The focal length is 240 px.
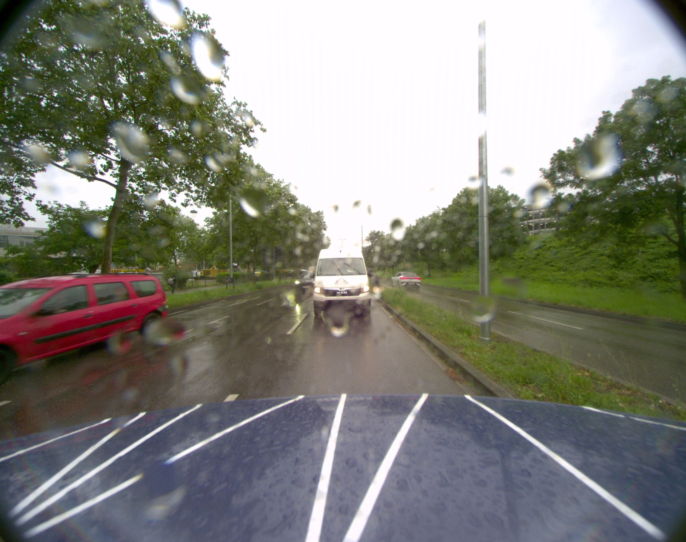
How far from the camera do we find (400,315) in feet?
24.3

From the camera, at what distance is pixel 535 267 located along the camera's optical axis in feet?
78.8

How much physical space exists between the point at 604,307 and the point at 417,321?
862 cm

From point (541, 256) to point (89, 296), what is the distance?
3349cm

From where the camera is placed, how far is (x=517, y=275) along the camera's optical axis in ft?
79.1

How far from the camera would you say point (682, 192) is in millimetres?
9661

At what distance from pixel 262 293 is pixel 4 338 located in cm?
1852

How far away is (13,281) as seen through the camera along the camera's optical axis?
509 inches

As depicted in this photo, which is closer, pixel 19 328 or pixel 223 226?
pixel 19 328

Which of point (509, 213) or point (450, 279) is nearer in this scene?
point (509, 213)

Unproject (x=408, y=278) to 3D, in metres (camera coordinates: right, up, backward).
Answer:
(5.06, -0.34, -18.91)

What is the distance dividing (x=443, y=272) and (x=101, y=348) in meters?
40.7

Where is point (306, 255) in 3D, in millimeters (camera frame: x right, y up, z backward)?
(-8628, 4162, -55610)

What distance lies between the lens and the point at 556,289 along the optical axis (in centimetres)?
1543

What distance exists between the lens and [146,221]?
13.8 meters

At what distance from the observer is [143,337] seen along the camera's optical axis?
599 cm

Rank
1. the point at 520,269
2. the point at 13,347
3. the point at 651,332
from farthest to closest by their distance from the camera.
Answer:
the point at 520,269, the point at 651,332, the point at 13,347

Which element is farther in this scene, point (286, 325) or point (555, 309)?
point (555, 309)

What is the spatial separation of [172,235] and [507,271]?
32132 mm

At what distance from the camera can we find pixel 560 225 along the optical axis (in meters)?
12.2

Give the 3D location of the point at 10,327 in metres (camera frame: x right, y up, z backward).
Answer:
(-5.11, -0.82, -3.69)

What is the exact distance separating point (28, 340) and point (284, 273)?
210 ft

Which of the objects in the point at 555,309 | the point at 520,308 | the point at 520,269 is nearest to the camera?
the point at 555,309
